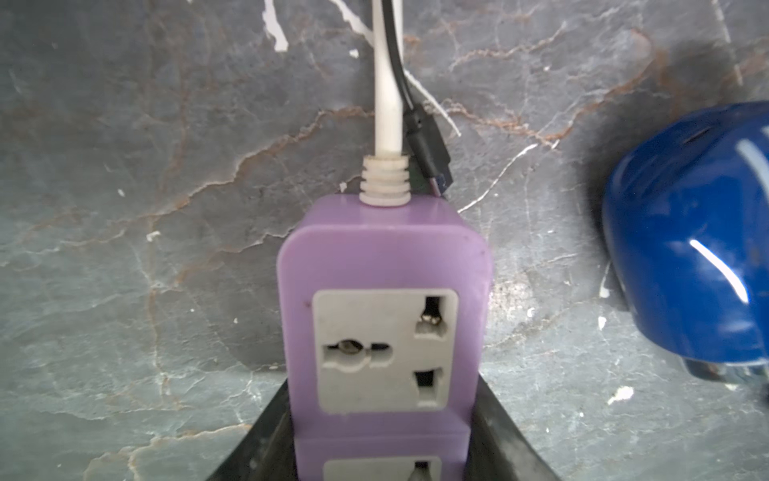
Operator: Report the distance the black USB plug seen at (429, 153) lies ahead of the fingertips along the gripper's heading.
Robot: Around 14 millimetres to go.
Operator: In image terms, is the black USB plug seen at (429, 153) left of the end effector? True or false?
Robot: false
